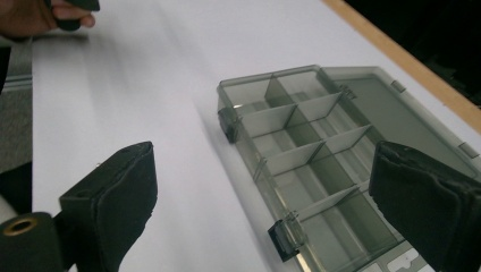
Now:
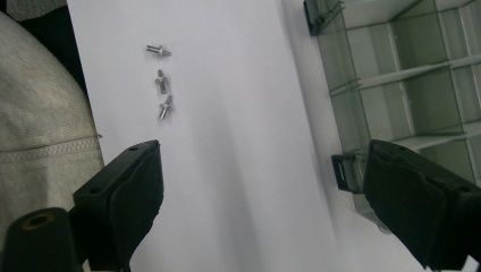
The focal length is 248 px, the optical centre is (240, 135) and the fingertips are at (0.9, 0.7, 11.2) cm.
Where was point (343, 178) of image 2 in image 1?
[282, 249]
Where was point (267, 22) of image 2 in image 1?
[195, 139]
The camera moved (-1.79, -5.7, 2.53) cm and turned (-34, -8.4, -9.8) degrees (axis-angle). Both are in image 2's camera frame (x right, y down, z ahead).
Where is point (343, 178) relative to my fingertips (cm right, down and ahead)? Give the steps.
In image 1: (282, 249)
Lens distortion: small
With the camera's turn undone = (282, 249) rotated by (34, 8.4, 9.8) degrees = (309, 104)
Disparity in y = 104 - 178 = -74 px
Pixels from centre = 104 - 135 = -31 px
Depth = (focal length * move down - pixels from centre * move ahead) / disparity = (248 * (-5.7) - (-31) * 2.53) / (-74) = (-1413.6 - (-78.43)) / (-74) = -1335.17 / (-74) = 18.0 cm
Right of the camera = (x - centre x) * depth / focal length = (343 - 240) * 18.0 / 248 = 7.5 cm
Down from the camera = (y - centre y) * depth / focal length = (178 - 135) * 18.0 / 248 = 3.1 cm
Offset = (right, down, depth) - fingertips = (7.5, 3.1, 18.0) - (0.9, 0.7, 11.2) = (6.6, 2.4, 6.8) cm
Between the fingers? no
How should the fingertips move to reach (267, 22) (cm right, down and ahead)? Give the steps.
In image 1: (195, 139)
Lens distortion: small
With the camera's turn undone = (195, 139) rotated by (34, 8.4, 9.8) degrees = (242, -31)
Disparity in y = -31 - 22 = -53 px
Pixels from centre = -31 - 135 = -166 px
Depth = (focal length * move down - pixels from centre * move ahead) / disparity = (248 * (-5.7) - (-166) * 2.53) / (-53) = (-1413.6 - (-419.98)) / (-53) = -993.62 / (-53) = 18.7 cm
Right of the camera: about 2.1 cm
Down from the camera: about -8.7 cm
Offset = (right, down, depth) - fingertips = (2.1, -8.7, 18.7) - (0.9, 0.7, 11.2) = (1.2, -9.4, 7.5) cm
Between the fingers? no
